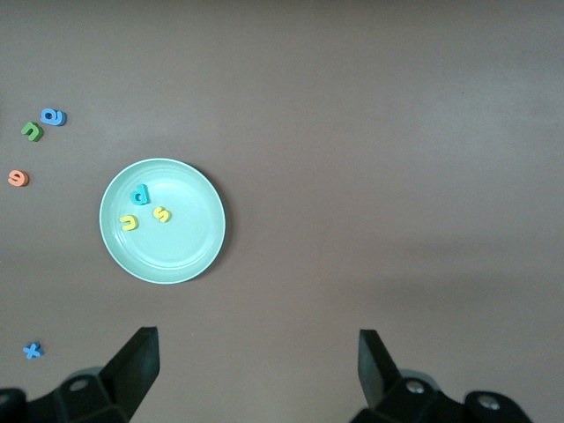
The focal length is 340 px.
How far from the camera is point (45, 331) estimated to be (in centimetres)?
58.3

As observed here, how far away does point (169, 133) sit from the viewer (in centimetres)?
53.8

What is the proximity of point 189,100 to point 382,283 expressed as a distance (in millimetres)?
426

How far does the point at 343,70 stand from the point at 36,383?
742 mm

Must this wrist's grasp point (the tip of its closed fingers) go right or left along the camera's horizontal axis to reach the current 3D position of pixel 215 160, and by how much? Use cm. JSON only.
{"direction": "left", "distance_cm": 9.8}

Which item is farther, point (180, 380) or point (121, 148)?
point (180, 380)

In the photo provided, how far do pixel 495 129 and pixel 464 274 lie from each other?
0.233 metres

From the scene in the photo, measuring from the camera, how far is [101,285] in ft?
1.872

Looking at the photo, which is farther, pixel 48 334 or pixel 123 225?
pixel 48 334

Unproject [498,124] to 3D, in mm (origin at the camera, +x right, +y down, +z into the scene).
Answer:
(332, -137, 523)

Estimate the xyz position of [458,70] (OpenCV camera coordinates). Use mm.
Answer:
(266, -217, 516)

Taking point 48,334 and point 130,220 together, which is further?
point 48,334

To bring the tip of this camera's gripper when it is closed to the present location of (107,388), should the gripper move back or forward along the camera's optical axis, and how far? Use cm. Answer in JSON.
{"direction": "back", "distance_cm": 5.2}

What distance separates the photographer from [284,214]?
548 millimetres

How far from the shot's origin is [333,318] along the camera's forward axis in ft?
1.857

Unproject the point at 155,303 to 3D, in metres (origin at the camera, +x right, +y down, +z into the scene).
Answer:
(-0.216, 0.153, 0.571)

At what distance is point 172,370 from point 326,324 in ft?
0.911

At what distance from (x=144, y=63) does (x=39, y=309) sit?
17.73 inches

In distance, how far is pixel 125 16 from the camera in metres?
0.518

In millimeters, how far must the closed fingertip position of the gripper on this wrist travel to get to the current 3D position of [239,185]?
399

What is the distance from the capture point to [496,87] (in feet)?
1.697

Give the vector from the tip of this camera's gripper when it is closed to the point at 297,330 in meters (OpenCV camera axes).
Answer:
(0.033, 0.138, 0.406)

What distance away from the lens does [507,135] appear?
525 millimetres

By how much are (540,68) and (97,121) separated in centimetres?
69.1

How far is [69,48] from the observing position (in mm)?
526
